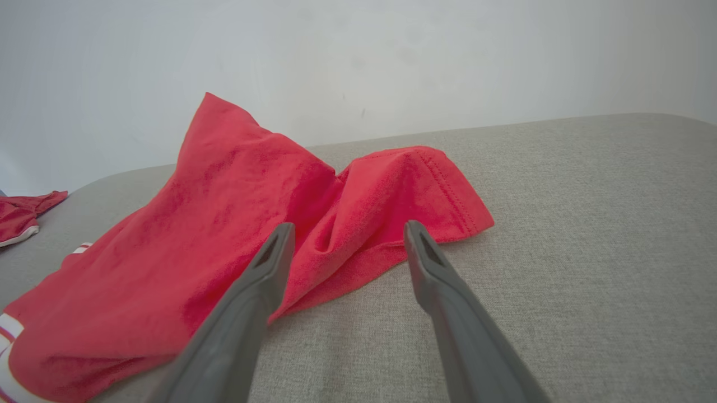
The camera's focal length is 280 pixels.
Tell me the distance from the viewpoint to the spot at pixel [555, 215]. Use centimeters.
roughly 20 centimeters

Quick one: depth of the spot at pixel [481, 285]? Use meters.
roughly 0.17 meters

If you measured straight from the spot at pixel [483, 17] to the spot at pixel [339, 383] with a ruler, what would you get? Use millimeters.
roughly 558 millimeters

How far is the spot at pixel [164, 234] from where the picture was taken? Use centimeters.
roughly 20 centimeters

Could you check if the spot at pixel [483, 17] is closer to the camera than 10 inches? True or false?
false

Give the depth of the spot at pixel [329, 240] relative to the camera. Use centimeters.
roughly 19 centimeters

